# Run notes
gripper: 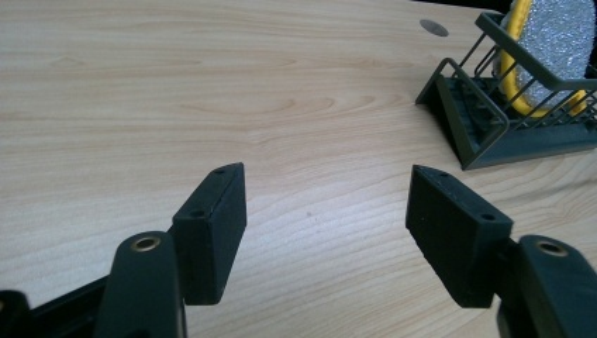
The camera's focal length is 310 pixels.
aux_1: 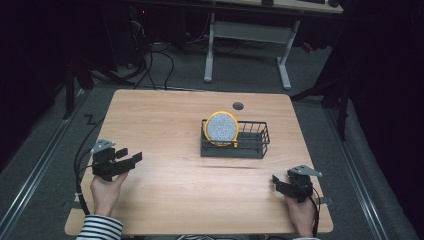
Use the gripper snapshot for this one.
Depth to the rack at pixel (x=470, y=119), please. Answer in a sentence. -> That's 29.4 centimetres.
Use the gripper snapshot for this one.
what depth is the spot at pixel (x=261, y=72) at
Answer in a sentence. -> It's 30.0 centimetres away.
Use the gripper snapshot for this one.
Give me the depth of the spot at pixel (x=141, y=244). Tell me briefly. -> About 6.8 centimetres.
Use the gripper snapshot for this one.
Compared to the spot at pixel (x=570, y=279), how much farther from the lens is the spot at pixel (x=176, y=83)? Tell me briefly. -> Around 20.8 centimetres, I think.
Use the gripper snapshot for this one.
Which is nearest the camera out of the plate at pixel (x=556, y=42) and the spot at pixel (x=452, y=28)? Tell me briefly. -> The plate at pixel (x=556, y=42), it seems.
